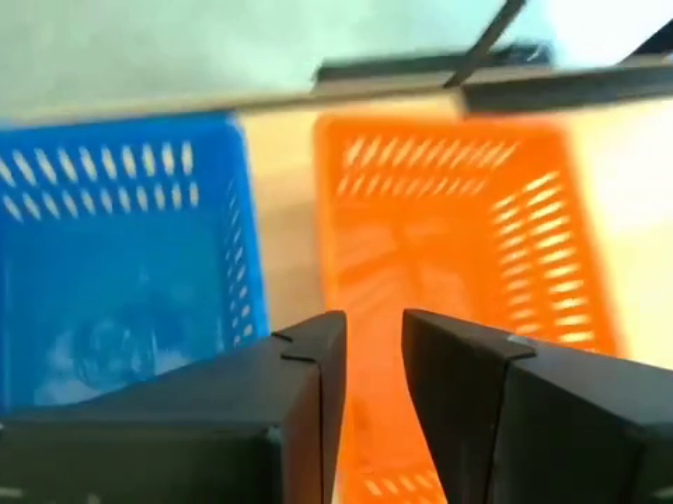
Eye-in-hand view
What's the depth to the point at (x=257, y=122)? Roughly is fine. Spell it out.
twenty-eight centimetres

What's the camera depth reading for the point at (x=651, y=326)? Roughly is fine. Spell it out.
thirty-two centimetres

Is the point at (x=274, y=436) nearer the camera than the point at (x=375, y=196) is? Yes or no?
yes

distance from the orange basket at (x=466, y=238) to the point at (x=393, y=387)? Roughly is fine. Spell it out.
ten centimetres

If I'm looking through this camera, how far away is the orange basket at (x=466, y=238)? Roughly is fine. Spell it out.
twenty-seven centimetres

is the camera less than 240 centimetres away from the point at (x=124, y=39)
Yes or no?
yes

Depth estimate for the point at (x=206, y=46), please. Roughly is fine. Spell it out.
one hundred twenty-four centimetres

Tell me the distance from the camera to the point at (x=393, y=387). Roughly is fine. Spell it out.
twenty-four centimetres

